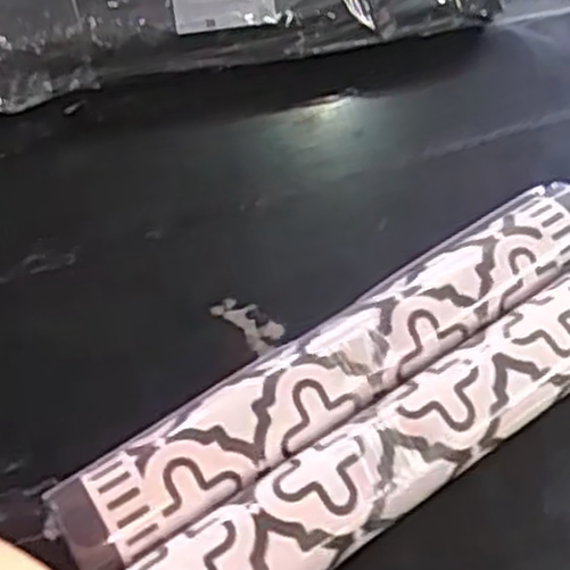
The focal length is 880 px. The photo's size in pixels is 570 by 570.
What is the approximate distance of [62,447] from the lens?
26.84 inches

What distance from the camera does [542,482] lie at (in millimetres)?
665

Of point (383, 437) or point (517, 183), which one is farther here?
point (517, 183)

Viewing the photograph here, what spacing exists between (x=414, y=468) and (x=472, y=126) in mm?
369

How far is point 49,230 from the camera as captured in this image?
771mm

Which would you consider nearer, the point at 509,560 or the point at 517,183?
the point at 509,560

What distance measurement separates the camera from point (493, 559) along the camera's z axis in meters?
0.640

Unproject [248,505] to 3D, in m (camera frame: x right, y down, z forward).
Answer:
(-0.024, 0.143, 0.598)

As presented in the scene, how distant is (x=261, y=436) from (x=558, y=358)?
22.4cm

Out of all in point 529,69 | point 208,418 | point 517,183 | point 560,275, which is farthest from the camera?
point 529,69

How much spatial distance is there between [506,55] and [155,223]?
1.319 ft

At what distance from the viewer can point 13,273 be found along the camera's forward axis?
749 millimetres

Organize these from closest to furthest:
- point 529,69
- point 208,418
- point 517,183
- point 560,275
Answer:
1. point 208,418
2. point 560,275
3. point 517,183
4. point 529,69

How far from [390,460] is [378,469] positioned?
0.48 inches

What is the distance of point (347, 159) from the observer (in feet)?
2.741

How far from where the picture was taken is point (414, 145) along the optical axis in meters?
0.840

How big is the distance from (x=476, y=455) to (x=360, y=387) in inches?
3.67

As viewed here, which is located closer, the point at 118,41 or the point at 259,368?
the point at 259,368

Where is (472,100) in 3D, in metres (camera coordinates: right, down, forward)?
(0.187, -0.183, 0.860)

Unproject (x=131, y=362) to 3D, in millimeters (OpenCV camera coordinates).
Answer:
(-123, 61, 722)

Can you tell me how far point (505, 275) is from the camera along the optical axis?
0.692 meters

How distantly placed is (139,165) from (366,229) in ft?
0.723

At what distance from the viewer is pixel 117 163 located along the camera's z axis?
0.824 meters
